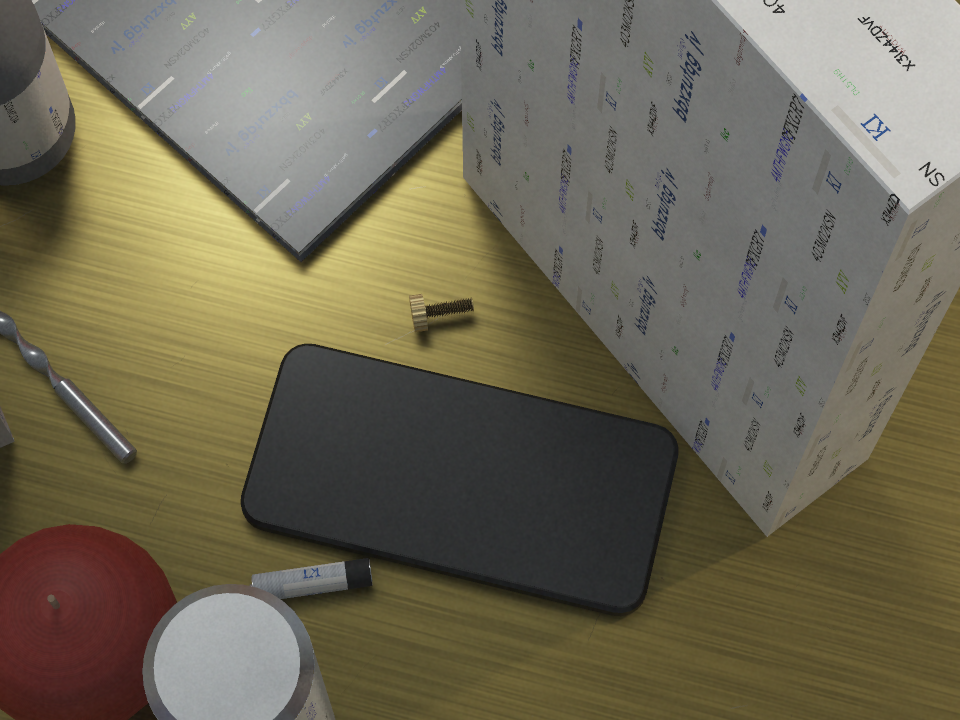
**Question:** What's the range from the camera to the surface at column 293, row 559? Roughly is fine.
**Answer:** The depth of the surface at column 293, row 559 is 0.83 m.

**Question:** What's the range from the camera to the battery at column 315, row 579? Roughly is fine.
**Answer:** The depth of the battery at column 315, row 579 is 0.81 m.

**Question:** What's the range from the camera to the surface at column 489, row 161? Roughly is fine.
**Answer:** The depth of the surface at column 489, row 161 is 0.84 m.

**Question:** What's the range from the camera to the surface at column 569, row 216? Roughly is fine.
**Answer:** The depth of the surface at column 569, row 216 is 0.79 m.

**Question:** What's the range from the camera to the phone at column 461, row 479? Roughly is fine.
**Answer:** The depth of the phone at column 461, row 479 is 0.83 m.

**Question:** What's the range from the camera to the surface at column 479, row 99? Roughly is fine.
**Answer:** The depth of the surface at column 479, row 99 is 0.80 m.

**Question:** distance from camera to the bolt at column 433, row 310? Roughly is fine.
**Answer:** The bolt at column 433, row 310 has a depth from the camera of 0.85 m.

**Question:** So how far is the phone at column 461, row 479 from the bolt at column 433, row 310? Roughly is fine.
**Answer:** Between the phone at column 461, row 479 and the bolt at column 433, row 310, the distance is 0.07 m.

